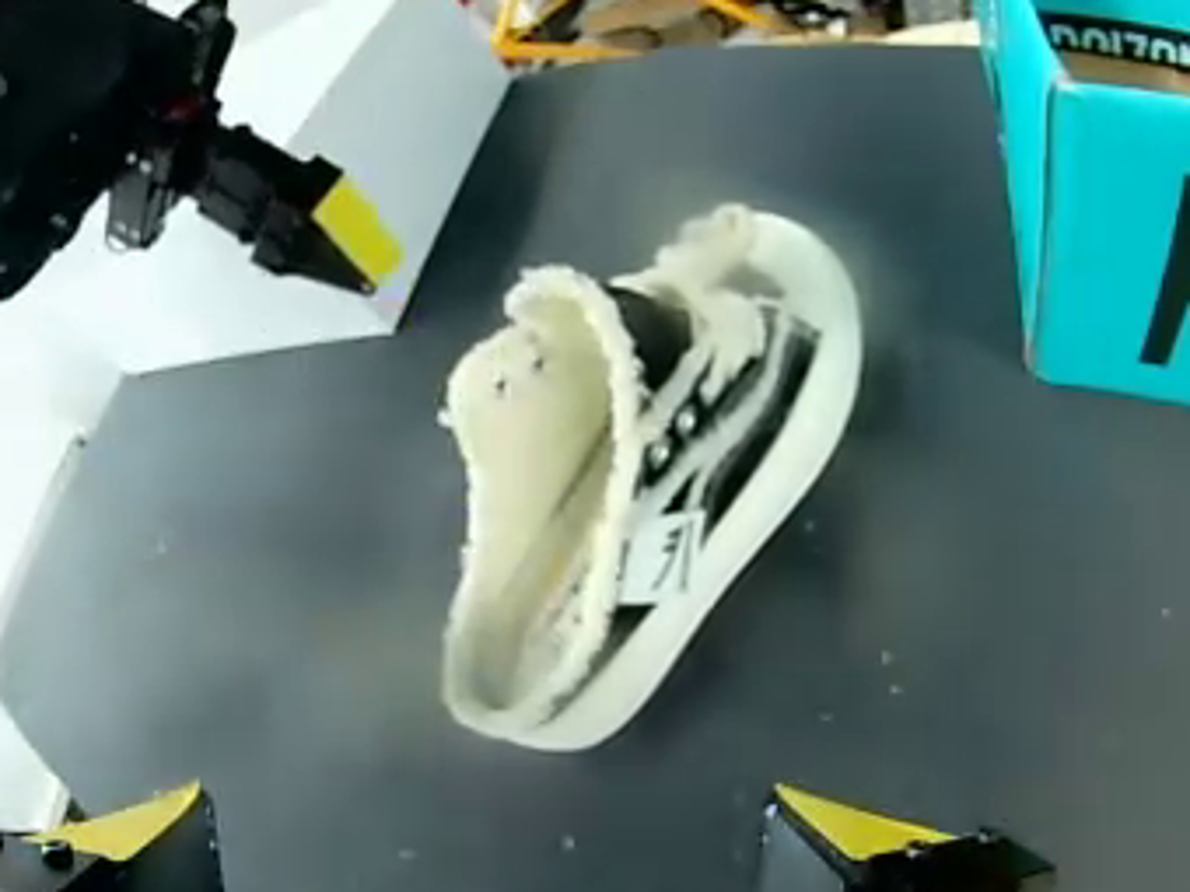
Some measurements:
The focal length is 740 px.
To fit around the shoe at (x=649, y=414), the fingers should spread 0.137 meters.
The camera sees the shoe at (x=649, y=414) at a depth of 0.238 meters.
